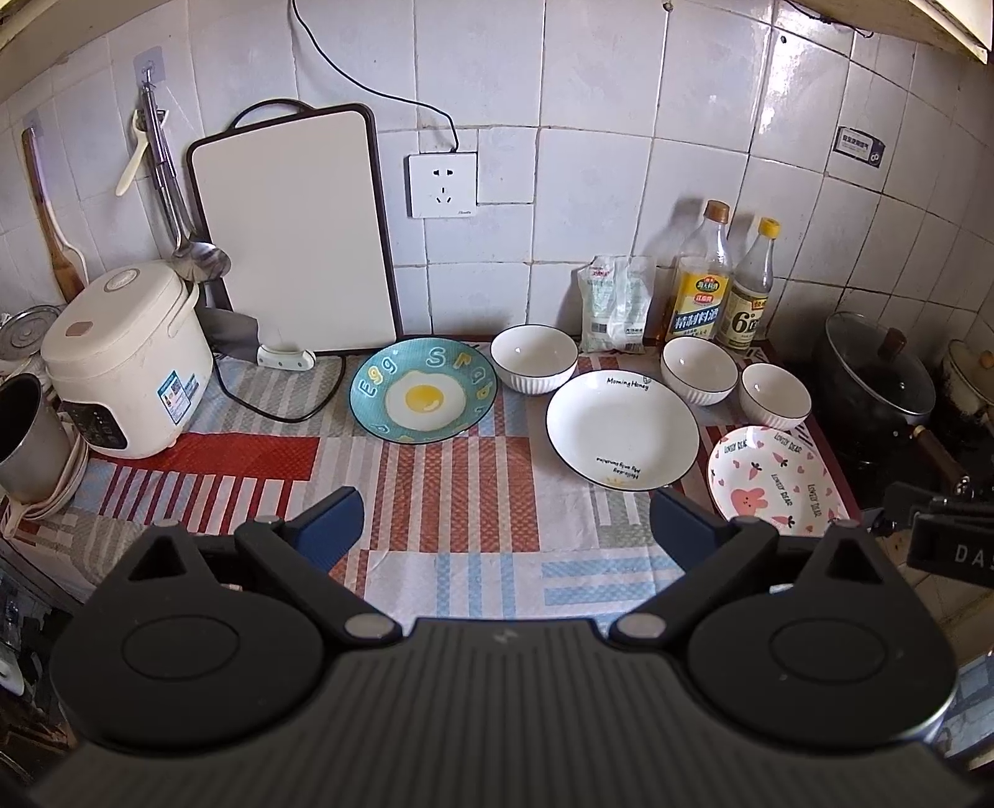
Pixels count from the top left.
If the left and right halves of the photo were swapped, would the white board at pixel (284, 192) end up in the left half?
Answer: No
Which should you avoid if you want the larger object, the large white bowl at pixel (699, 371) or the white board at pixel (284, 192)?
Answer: The large white bowl
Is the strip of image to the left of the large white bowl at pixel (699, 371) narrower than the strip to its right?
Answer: No
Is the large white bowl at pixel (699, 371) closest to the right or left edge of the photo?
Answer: Right
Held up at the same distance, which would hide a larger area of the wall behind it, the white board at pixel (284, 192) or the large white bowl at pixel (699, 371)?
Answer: The white board
